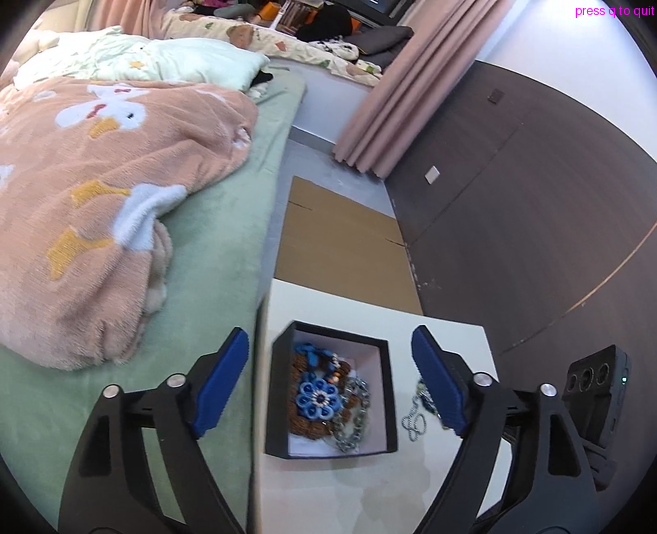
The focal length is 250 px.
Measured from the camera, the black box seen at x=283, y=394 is 17.4 centimeters away.
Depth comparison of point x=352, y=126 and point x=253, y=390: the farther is point x=352, y=126.
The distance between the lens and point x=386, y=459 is 21.8 centimeters.
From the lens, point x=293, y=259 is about 95.7 centimeters away.
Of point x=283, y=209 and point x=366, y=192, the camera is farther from point x=366, y=192.
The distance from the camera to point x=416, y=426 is 26.1 centimeters.
